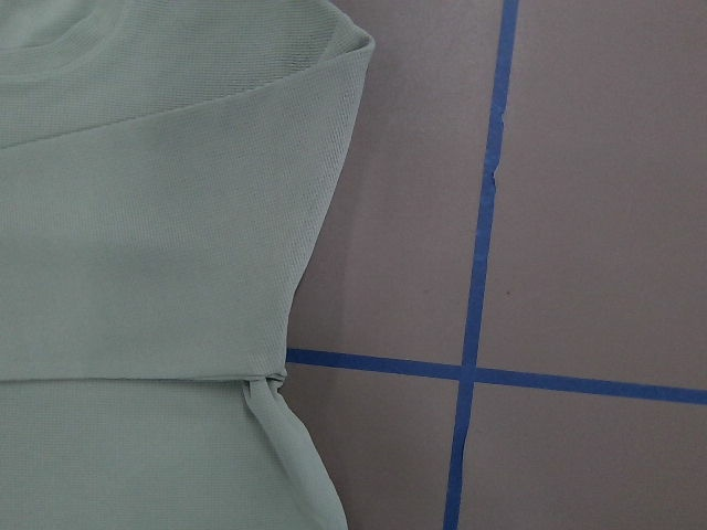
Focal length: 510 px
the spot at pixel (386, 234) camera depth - 34 centimeters.
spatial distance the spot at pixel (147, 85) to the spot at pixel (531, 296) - 29 centimeters.
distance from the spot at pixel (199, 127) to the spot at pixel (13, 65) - 13 centimeters.
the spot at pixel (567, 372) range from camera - 34 centimeters.
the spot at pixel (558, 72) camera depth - 34 centimeters.
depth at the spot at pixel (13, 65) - 34 centimeters.
